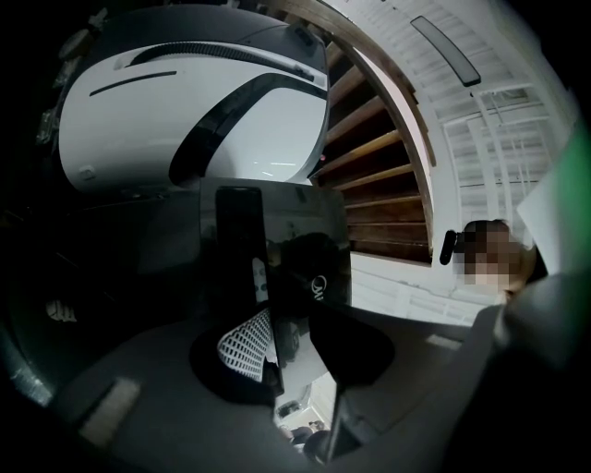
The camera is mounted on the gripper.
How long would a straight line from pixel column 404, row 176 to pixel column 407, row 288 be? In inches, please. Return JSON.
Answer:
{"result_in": 49.1}
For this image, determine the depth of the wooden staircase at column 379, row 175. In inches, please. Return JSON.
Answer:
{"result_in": 44.9}
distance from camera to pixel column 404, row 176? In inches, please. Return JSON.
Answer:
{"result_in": 40.2}
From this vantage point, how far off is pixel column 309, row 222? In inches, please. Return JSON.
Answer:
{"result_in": 4.8}
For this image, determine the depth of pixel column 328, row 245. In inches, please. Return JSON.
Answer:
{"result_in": 5.0}
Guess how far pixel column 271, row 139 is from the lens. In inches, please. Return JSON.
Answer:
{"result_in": 13.2}
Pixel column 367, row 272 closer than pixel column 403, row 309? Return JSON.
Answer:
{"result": false}
